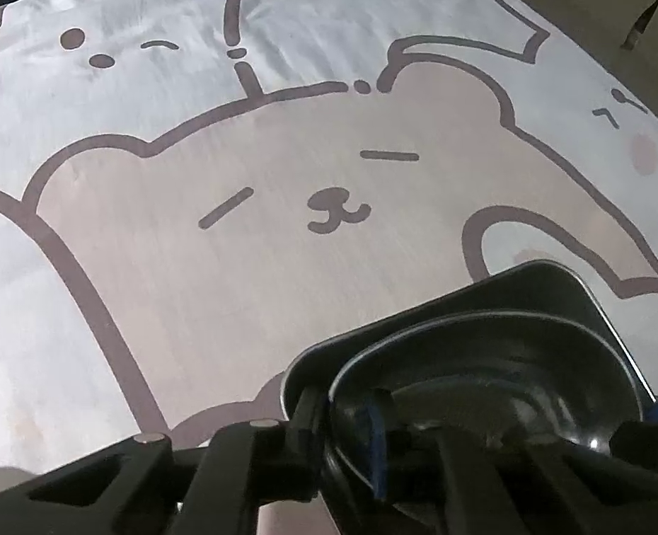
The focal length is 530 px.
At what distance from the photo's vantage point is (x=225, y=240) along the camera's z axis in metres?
0.261

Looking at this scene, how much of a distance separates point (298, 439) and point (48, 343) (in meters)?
0.163

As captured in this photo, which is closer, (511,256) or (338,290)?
(338,290)

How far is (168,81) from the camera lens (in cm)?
32.5

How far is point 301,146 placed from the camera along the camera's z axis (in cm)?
30.3

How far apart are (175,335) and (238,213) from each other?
0.247 ft

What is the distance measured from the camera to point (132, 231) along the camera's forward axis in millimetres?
257

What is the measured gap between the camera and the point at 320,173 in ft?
0.964

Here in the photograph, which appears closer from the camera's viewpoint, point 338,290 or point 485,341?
point 485,341

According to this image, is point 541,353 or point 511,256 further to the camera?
point 511,256

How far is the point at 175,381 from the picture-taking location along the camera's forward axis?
0.716 ft

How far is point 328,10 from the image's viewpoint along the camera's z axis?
0.397 meters

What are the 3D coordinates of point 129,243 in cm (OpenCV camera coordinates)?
(-10.0, -1.2, 25.3)

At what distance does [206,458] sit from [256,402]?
13.0cm

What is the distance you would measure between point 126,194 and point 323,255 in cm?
11.2

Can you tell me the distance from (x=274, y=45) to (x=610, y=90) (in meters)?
0.283

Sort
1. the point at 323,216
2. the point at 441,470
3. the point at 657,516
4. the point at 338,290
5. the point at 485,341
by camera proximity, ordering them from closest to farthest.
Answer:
1. the point at 657,516
2. the point at 441,470
3. the point at 485,341
4. the point at 338,290
5. the point at 323,216

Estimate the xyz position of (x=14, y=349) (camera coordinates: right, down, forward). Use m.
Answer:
(-0.147, 0.037, 0.214)

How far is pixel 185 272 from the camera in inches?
9.76

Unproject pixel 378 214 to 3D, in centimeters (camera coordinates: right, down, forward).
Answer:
(2.6, -2.8, 28.2)

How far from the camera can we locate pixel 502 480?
86 mm

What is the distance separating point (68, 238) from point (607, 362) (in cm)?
25.5

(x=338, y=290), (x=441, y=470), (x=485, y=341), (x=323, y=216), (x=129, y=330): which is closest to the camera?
(x=441, y=470)
